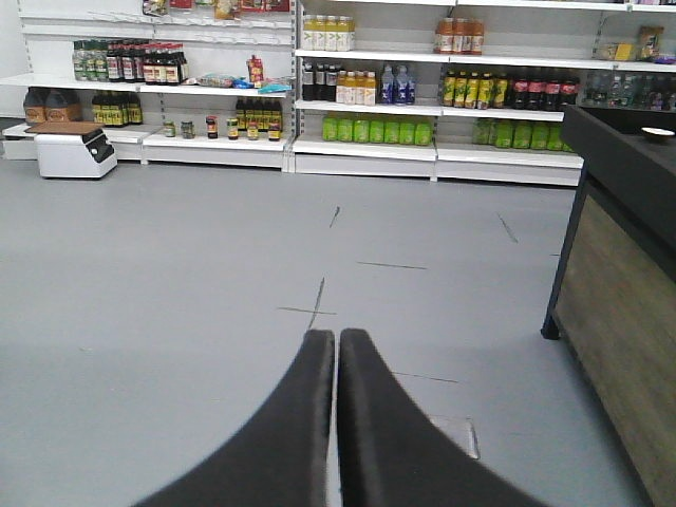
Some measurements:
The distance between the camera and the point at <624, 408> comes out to 1.18 m.
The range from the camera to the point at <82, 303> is 1.87 m.
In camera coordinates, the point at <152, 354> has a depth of 1.61 m.
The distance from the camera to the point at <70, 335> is 1.69 m.
